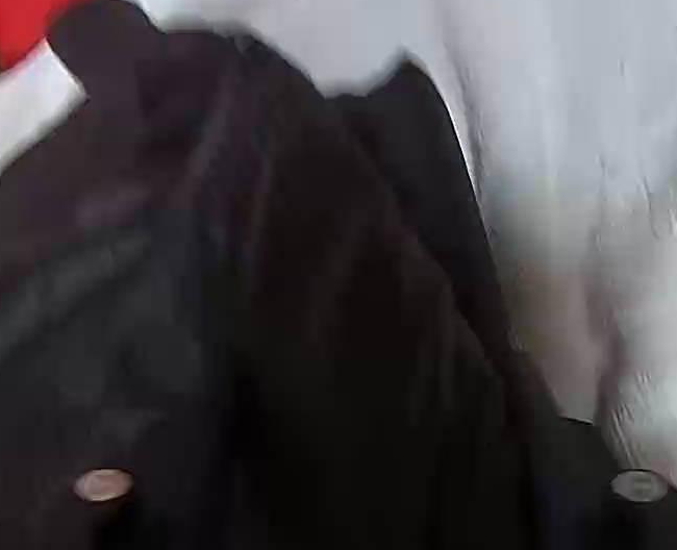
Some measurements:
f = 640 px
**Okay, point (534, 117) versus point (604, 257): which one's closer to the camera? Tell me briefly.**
Point (604, 257) is closer to the camera.

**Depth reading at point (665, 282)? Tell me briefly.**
Depth: 13.6 cm.

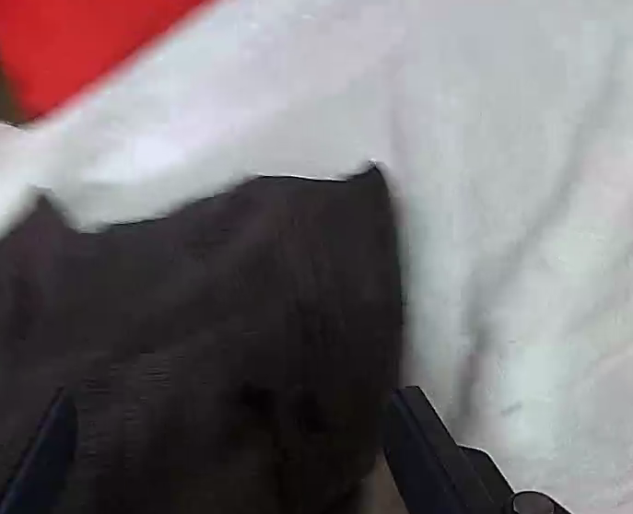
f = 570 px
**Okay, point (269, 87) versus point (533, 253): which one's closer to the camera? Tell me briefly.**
Point (533, 253) is closer to the camera.

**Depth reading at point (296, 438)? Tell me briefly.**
Depth: 15.4 cm.

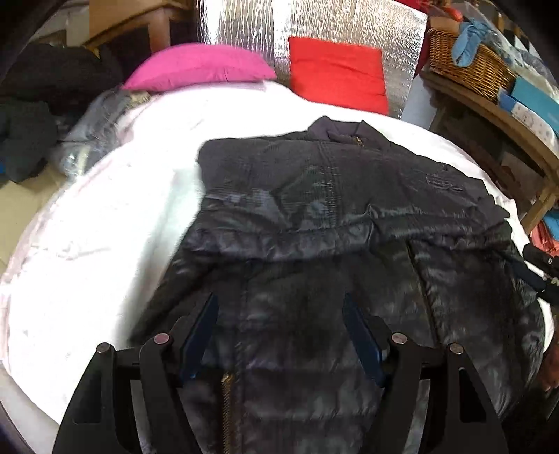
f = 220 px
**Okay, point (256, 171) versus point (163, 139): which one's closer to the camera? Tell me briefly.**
Point (256, 171) is closer to the camera.

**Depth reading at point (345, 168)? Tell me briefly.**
Depth: 22.8 cm.

